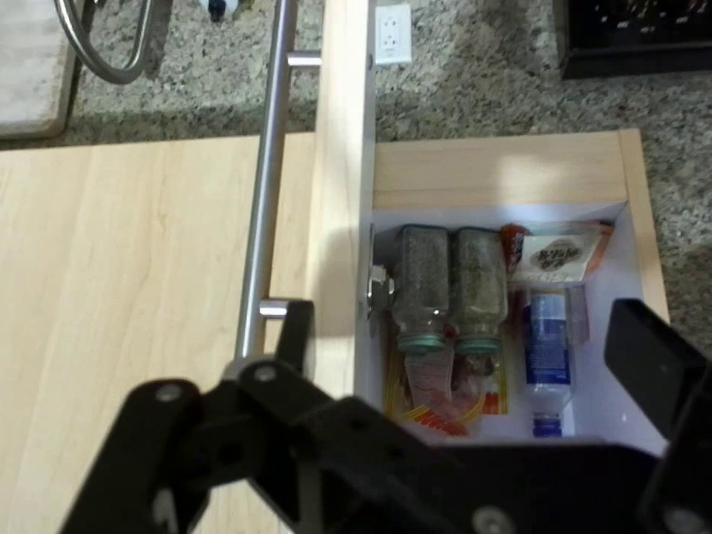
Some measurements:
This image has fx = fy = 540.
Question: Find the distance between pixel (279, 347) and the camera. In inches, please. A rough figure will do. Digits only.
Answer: 5

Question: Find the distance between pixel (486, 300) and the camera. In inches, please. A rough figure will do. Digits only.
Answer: 20

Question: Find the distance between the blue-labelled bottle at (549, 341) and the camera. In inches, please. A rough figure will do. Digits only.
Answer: 24

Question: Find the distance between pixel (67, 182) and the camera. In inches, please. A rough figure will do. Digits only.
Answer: 20

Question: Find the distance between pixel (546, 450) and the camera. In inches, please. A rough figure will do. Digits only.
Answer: 4

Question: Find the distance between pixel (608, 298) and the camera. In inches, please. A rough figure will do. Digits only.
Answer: 20

